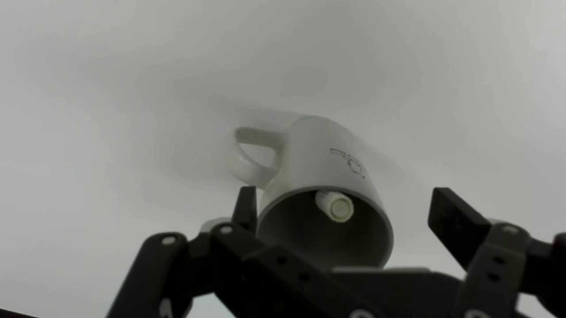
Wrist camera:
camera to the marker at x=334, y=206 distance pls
0.166 meters, roughly.
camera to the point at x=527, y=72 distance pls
0.256 meters, roughly.
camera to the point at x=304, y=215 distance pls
0.272 meters, roughly.
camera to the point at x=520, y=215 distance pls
0.324 meters, roughly.
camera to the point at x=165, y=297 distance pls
0.085 meters, roughly.
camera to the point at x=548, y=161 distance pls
0.294 meters, roughly.
